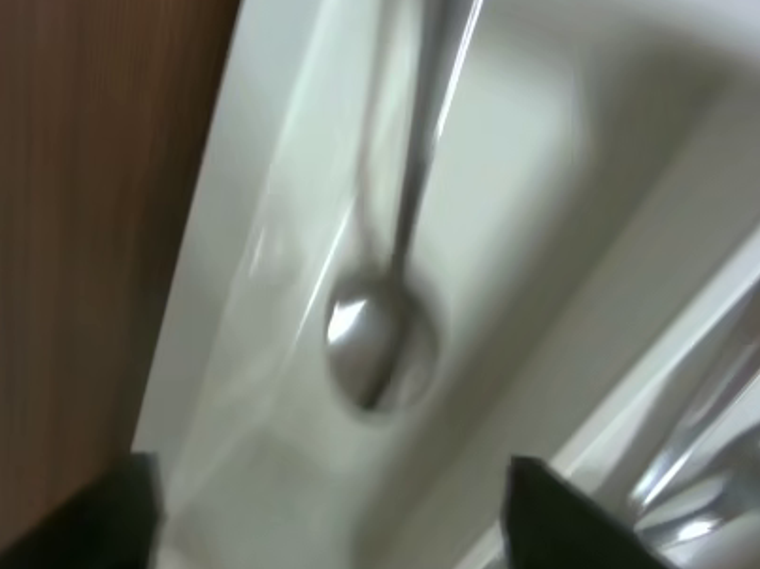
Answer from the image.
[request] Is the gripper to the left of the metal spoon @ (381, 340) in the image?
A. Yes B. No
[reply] A
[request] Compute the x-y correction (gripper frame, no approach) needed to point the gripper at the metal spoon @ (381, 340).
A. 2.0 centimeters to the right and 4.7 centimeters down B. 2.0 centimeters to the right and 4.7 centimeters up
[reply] A
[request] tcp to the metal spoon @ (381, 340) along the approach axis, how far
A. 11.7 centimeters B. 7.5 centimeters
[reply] A
